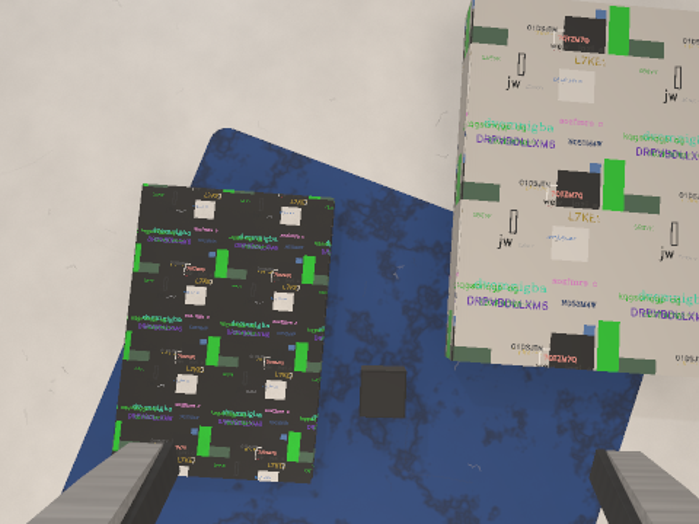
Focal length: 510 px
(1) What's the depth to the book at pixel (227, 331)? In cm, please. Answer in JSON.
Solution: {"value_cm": 32.9}
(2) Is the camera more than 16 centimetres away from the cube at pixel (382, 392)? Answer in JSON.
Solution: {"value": true}
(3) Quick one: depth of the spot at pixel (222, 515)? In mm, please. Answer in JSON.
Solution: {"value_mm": 330}
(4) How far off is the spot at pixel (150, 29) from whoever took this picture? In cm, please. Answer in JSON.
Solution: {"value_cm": 36.0}
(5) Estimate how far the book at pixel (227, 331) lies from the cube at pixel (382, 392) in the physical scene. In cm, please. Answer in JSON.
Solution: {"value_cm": 10.5}
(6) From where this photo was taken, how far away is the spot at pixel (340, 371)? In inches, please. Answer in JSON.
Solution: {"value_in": 13.1}
